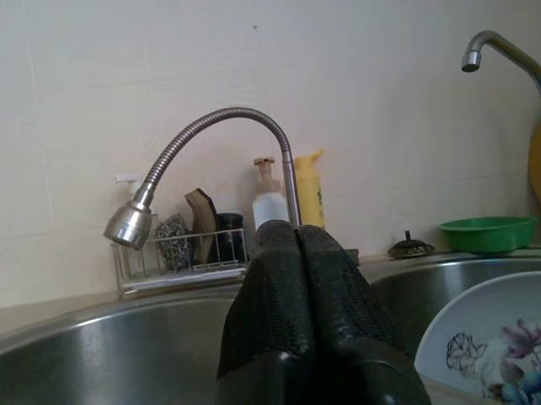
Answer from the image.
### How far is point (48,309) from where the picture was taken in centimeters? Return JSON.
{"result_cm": 52}

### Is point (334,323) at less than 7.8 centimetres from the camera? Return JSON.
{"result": true}

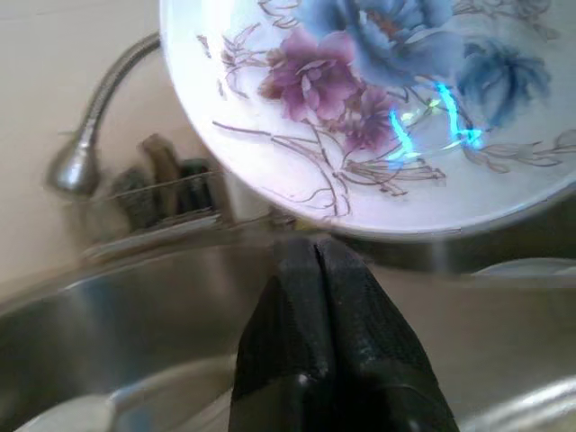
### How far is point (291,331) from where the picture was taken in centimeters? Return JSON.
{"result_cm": 6}

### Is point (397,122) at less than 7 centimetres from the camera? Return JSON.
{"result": false}

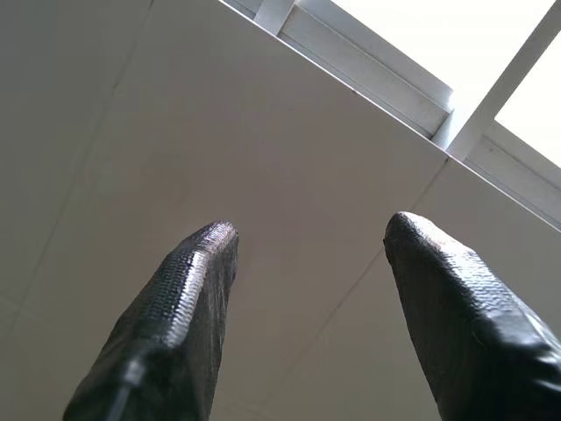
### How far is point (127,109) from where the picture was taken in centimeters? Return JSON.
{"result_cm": 22}

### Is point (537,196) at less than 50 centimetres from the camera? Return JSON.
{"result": true}

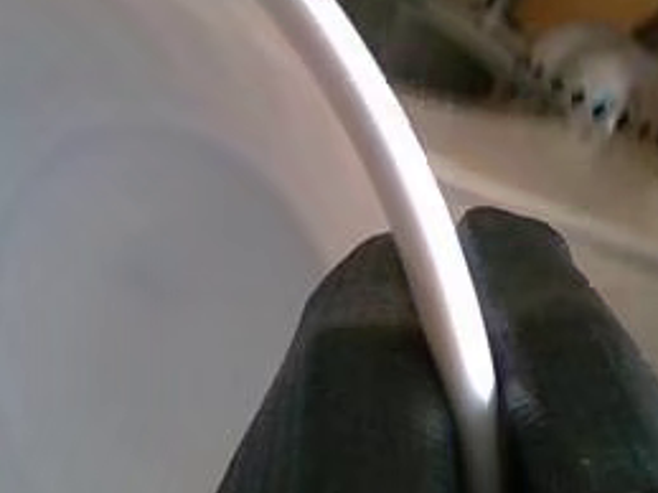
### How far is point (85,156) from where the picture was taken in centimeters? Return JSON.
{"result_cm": 14}

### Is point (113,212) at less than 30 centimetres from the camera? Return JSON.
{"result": true}

